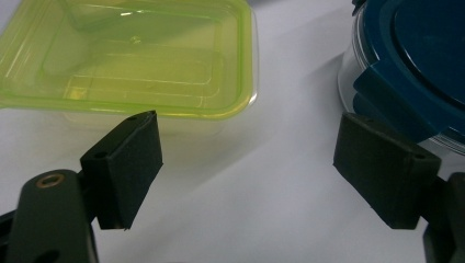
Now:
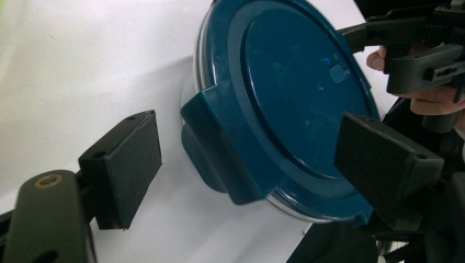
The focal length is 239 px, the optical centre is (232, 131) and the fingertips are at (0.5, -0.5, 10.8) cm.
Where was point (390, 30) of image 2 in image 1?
out of view
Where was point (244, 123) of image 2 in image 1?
[407, 82]
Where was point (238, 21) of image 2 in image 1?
[383, 15]
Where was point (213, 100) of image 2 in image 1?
[380, 70]
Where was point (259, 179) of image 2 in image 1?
[431, 119]
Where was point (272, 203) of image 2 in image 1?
[446, 142]
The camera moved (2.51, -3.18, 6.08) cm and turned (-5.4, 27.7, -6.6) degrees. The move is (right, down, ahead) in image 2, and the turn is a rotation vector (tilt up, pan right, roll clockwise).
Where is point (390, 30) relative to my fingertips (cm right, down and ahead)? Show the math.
In image 1: out of view, so can't triangulate
Depth by eye: about 20.1 cm
Right of the camera: about 13.5 cm
Down from the camera: about -8.7 cm
From the fingertips = (right, down, depth) - fingertips = (13.5, -8.7, 20.1) - (0.5, -0.5, 10.8) = (13.0, -8.2, 9.3) cm
If I closed now, would that point be between the fingertips? no
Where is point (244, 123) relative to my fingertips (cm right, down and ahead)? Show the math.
In image 1: (407, 82)
Lens distortion: small
Corrected for the turn = (407, 82) rotated by (5.4, -27.7, 6.6) degrees = (274, 81)
Shift in y = 81 - 123 = -42 px
Pixels from centre = 81 - 131 = -50 px
Depth = (focal length * move down - pixels from centre * move ahead) / shift = (239 * (-3.18) - (-50) * 6.08) / (-42) = (-760.02 - (-304)) / (-42) = -456.02 / (-42) = 10.9 cm
Right of the camera = (x - centre x) * depth / focal length = (244 - 232) * 10.9 / 239 = 0.5 cm
Down from the camera = (y - centre y) * depth / focal length = (123 - 131) * 10.9 / 239 = -0.4 cm
From the fingertips = (right, down, depth) - fingertips = (0.5, -0.4, 10.9) - (0.5, -0.5, 10.8) = (0.0, 0.1, 0.1) cm
If I closed now, would that point be between the fingertips? yes
